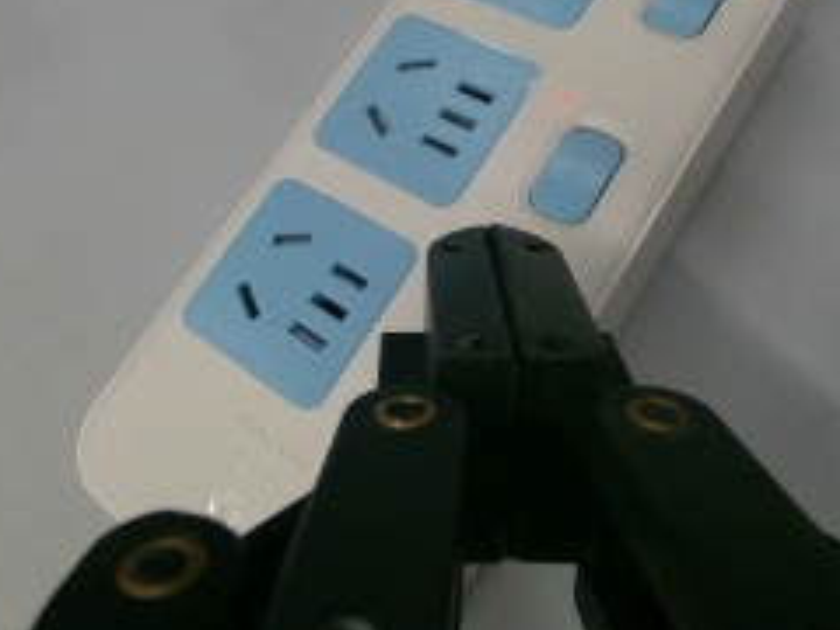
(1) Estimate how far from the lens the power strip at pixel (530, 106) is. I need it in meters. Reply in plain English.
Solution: The power strip at pixel (530, 106) has a depth from the camera of 0.139 m.
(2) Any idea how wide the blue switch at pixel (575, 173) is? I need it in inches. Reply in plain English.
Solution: The true width of the blue switch at pixel (575, 173) is 0.4 in.
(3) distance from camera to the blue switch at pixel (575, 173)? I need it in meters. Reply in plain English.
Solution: The camera sees the blue switch at pixel (575, 173) at a depth of 0.132 m.
